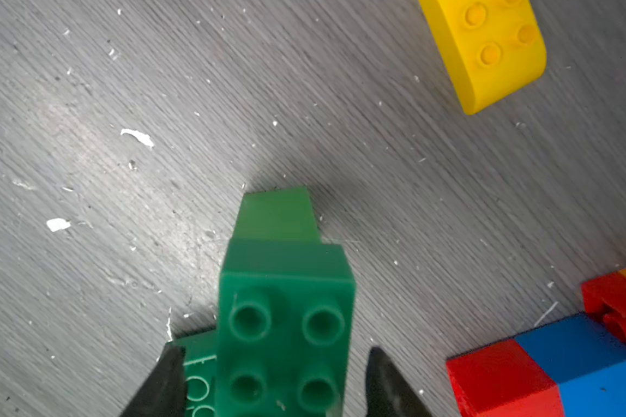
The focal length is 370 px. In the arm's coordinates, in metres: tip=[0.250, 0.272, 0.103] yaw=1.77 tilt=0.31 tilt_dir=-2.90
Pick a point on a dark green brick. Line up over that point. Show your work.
Dark green brick: at (286, 336)
Going straight down, the gripper lands at: (285, 365)
Gap right in the picture ≈ 0.000 m
Gap up in the picture ≈ 0.016 m
Picture right, in the arm's axes = (cos(yaw), sin(yaw)) = (cos(1.77), sin(1.77)) = (-0.198, 0.980)
Picture up, in the arm's axes = (-sin(yaw), cos(yaw)) = (-0.980, -0.198)
Move = gap right · picture right + gap up · picture up = 0.000 · (-0.198, 0.980) + 0.016 · (-0.980, -0.198) = (-0.016, -0.003) m
New position = tip + move = (0.250, 0.272) + (-0.016, -0.003) = (0.234, 0.269) m
Length of the move = √((-0.016)² + (-0.003)²) = 0.016 m
Lined up before moving (within 0.02 m)? 0.016 < 0.02, so yes
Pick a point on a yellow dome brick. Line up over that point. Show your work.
Yellow dome brick: at (478, 24)
Going straight down, the gripper lands at: (285, 365)
Gap right in the picture ≈ 0.074 m
Gap up in the picture ≈ 0.090 m
Picture right, in the arm's axes = (cos(yaw), sin(yaw)) = (cos(1.77), sin(1.77)) = (-0.198, 0.980)
Picture up, in the arm's axes = (-sin(yaw), cos(yaw)) = (-0.980, -0.198)
Move = gap right · picture right + gap up · picture up = 0.074 · (-0.198, 0.980) + 0.090 · (-0.980, -0.198) = (-0.103, 0.055) m
New position = tip + move = (0.250, 0.272) + (-0.103, 0.055) = (0.147, 0.327) m
Length of the move = √((-0.103)² + 0.055²) = 0.117 m
Lined up before moving (within 0.02 m)? 0.117 ≥ 0.02, so no
